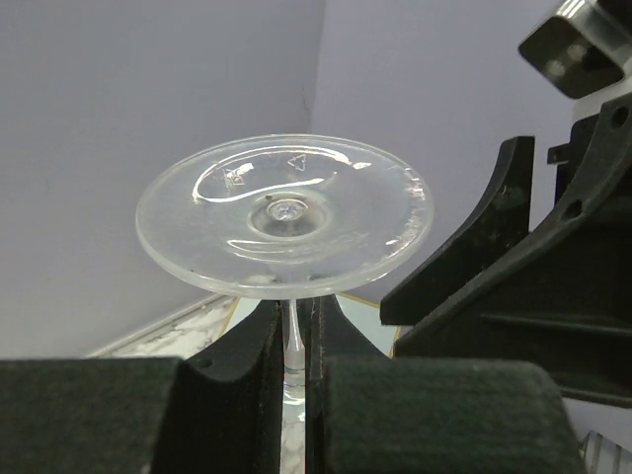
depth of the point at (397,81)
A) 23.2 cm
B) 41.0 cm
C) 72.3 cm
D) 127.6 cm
C
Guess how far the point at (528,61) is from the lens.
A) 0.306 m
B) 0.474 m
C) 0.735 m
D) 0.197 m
D
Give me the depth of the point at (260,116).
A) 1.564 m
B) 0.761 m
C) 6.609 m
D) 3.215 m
B
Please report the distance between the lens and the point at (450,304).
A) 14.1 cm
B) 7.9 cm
A
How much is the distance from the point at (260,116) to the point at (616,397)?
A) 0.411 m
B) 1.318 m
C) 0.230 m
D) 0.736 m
D
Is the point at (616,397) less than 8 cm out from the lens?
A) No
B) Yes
A
